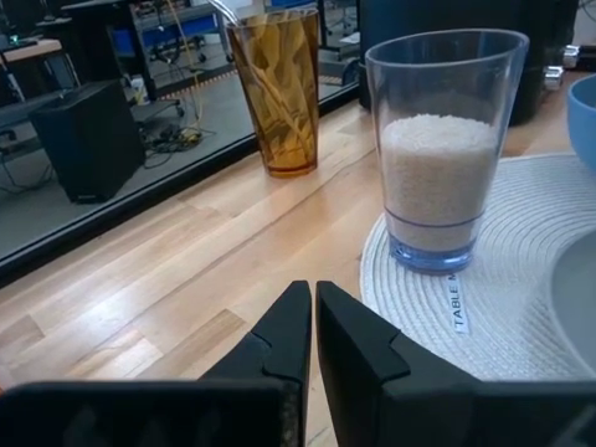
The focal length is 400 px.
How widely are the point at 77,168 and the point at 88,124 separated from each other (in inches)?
9.86

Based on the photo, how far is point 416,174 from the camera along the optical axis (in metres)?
0.246

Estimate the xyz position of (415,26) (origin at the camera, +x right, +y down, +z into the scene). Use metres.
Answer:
(0.138, -0.233, 0.484)

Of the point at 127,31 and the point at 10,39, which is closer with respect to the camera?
the point at 10,39

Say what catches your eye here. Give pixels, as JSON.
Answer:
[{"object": "glass", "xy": [443, 149]}]

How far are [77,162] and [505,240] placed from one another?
2337mm

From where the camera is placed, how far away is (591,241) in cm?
26.2

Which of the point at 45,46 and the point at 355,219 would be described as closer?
the point at 355,219

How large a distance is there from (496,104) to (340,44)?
479.0 cm

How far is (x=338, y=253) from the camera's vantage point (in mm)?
323

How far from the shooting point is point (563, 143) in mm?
430

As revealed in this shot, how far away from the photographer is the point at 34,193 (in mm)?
2535

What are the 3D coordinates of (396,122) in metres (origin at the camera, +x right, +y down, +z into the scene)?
(0.057, -0.058, 0.237)

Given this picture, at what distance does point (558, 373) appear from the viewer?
21.7 centimetres

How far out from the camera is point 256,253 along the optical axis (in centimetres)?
33.5

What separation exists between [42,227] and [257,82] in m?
2.200

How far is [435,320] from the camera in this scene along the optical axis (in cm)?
25.5

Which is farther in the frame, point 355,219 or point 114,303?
point 355,219
